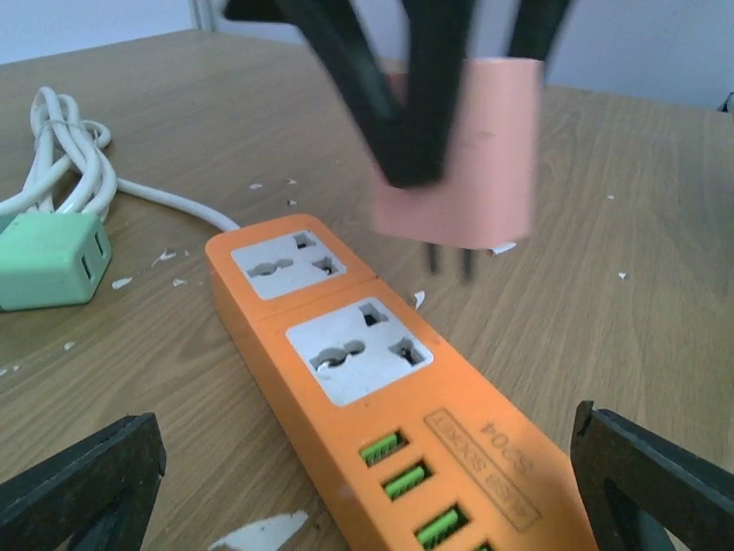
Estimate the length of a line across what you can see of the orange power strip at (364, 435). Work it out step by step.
Real span ≈ 5.5 cm
Opposite edges: (316, 486), (450, 346)
Span in pixels = √((450 - 316)² + (486 - 346)²) = 194 px
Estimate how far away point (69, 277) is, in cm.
17.9
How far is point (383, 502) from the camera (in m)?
0.097
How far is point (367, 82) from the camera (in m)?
0.102
